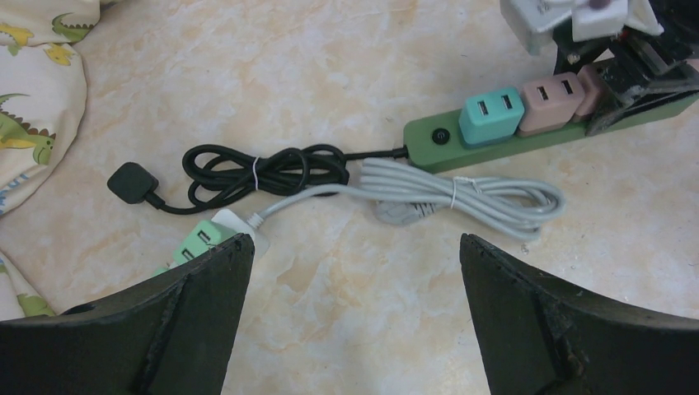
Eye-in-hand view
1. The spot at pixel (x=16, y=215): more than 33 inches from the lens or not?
no
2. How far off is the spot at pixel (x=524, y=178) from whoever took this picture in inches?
12.1 inches
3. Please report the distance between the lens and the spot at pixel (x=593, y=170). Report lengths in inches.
12.3 inches
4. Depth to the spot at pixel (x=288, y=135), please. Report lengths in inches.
14.8 inches
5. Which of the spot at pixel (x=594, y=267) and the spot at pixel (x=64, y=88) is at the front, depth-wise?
the spot at pixel (x=594, y=267)
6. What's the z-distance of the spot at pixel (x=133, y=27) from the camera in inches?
18.4 inches
